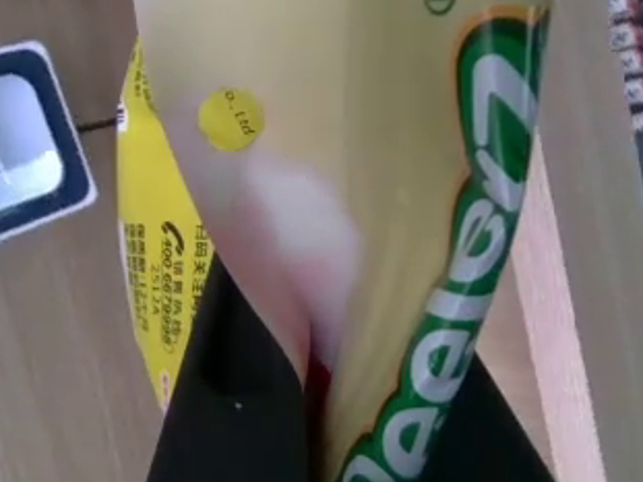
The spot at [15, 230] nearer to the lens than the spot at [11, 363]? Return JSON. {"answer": true}
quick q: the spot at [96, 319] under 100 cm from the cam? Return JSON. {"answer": true}
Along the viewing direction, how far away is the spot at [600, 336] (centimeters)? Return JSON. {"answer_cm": 39.5}
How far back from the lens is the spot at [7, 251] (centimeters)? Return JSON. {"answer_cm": 38.1}
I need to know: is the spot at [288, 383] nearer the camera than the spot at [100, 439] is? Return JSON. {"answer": true}
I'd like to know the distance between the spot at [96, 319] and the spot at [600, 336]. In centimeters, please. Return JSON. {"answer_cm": 30.1}
